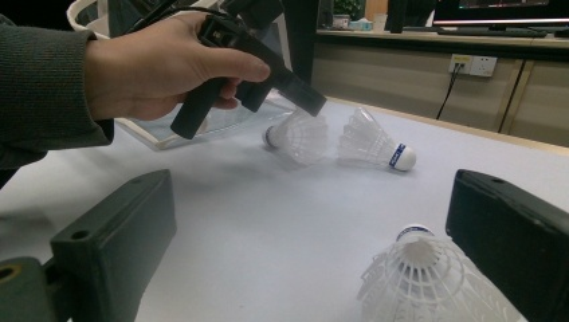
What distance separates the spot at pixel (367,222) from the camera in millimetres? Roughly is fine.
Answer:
231 millimetres
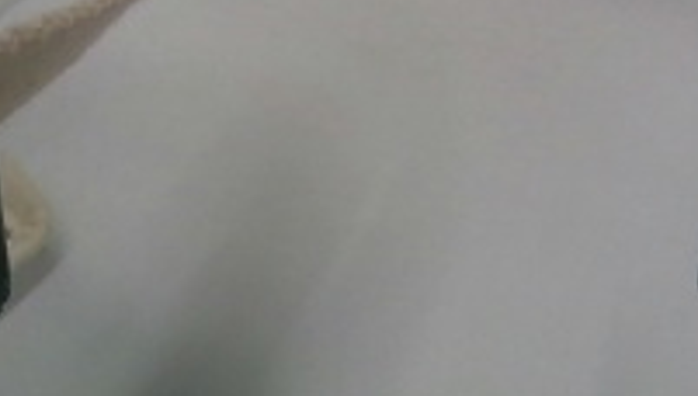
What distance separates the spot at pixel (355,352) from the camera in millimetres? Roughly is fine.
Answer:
179 millimetres
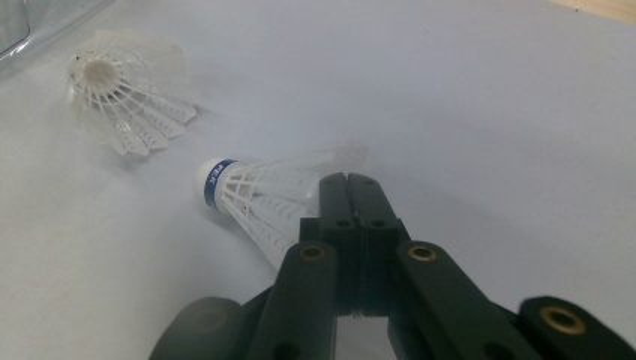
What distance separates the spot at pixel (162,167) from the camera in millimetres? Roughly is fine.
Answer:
179 millimetres
